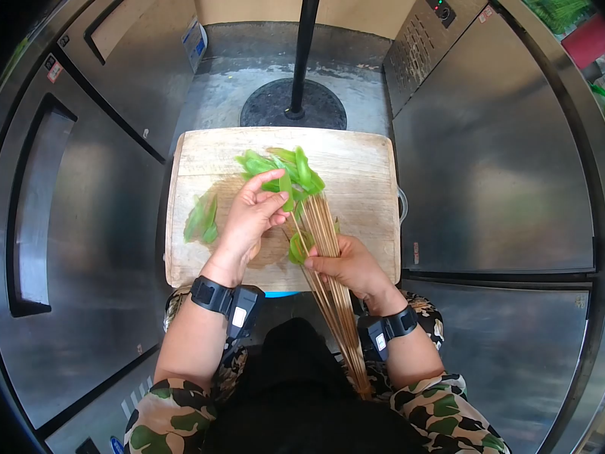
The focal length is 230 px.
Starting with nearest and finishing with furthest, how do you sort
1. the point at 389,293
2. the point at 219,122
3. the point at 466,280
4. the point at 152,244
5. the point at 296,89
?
the point at 389,293
the point at 466,280
the point at 152,244
the point at 296,89
the point at 219,122

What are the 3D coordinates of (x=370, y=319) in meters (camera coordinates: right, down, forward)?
(0.084, 0.116, 0.268)

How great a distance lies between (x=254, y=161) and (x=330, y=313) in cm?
30.5

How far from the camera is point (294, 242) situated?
35.2 centimetres

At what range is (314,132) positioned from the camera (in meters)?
0.470

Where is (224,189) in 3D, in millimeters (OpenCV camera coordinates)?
(-153, -74, 437)

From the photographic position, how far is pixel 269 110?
0.816m

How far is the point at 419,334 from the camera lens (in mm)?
277

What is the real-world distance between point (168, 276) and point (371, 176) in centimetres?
47.0

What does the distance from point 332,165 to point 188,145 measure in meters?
0.318

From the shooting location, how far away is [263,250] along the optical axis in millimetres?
433

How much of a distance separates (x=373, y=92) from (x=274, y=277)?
0.990 metres

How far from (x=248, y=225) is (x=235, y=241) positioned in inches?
1.05

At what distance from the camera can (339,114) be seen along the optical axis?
0.861 m

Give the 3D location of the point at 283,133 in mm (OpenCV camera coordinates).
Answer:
(-42, -197, 464)

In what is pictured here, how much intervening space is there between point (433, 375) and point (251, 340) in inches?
25.31

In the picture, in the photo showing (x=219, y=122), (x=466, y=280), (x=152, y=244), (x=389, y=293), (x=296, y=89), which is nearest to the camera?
(x=389, y=293)

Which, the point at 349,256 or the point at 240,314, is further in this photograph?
the point at 349,256

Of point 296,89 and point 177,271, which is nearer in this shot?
point 177,271

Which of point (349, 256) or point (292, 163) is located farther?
point (292, 163)

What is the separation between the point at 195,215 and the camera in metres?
0.428

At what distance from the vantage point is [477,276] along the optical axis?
1.208 ft

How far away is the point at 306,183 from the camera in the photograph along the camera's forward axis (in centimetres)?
44.0
